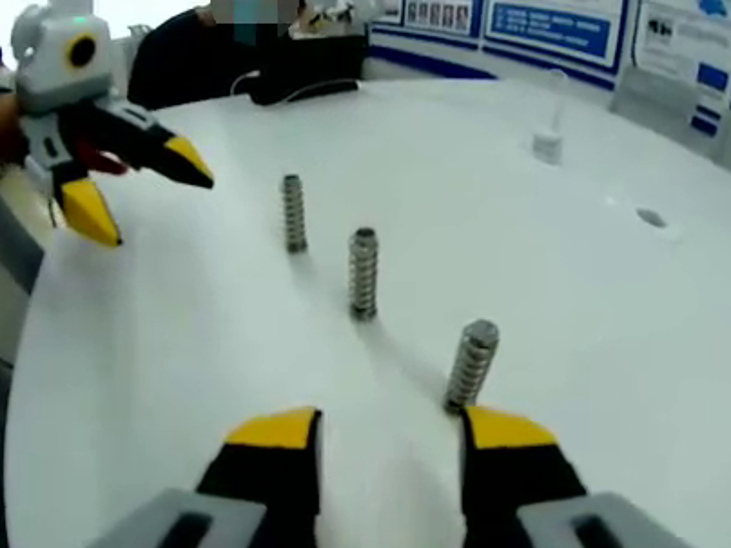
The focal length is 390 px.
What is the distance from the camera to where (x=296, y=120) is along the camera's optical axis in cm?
54.5

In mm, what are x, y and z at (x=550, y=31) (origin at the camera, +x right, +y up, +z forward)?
(1190, 1547, 1891)

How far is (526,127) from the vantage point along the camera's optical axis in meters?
0.58

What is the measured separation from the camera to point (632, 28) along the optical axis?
1383 mm

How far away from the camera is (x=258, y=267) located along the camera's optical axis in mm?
263

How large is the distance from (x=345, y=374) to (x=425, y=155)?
0.33 metres

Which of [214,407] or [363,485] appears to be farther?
[214,407]

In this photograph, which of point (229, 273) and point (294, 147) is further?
point (294, 147)

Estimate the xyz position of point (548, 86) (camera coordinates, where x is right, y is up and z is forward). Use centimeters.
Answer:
(121.4, 122.8, 210.0)

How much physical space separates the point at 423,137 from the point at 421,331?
35.9 centimetres

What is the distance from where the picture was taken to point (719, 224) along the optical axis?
344mm

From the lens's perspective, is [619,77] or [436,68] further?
[436,68]

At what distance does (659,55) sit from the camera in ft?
4.32

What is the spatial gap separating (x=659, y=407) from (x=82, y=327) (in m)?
0.36

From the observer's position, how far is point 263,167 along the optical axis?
0.40 metres

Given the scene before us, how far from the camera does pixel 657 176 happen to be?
1.486ft

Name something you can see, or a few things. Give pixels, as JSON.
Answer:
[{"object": "seated person", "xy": [238, 26]}]

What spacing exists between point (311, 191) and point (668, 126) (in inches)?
73.42
